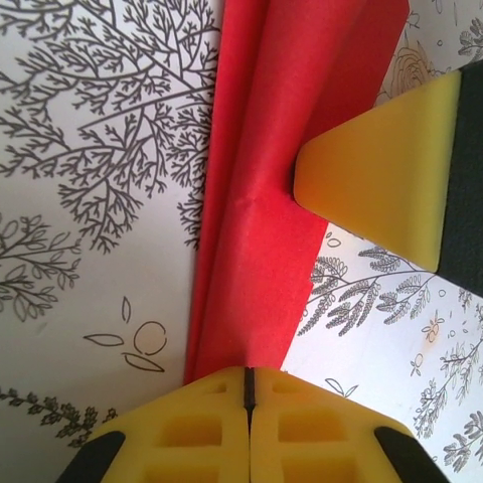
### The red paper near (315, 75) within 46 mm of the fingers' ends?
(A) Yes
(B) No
B

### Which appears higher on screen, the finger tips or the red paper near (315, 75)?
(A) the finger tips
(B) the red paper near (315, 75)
B

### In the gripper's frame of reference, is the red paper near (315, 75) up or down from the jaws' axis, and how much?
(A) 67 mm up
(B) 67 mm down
A

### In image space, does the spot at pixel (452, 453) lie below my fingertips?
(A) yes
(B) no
A

